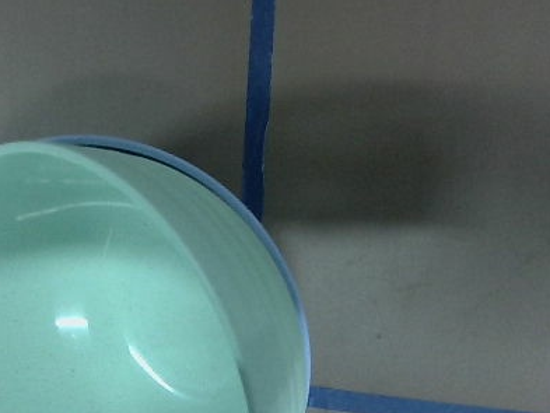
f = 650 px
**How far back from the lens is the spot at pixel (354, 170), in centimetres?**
Close to 27.8 cm.

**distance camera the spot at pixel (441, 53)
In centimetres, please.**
Close to 27.0 cm.

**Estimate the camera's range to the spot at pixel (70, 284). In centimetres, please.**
I'd say 27.6 cm.

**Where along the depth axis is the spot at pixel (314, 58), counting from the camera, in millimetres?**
Close to 273 mm.

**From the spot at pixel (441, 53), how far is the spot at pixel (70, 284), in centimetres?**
Straight line: 18.3 cm.

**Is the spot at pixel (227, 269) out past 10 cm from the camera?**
yep

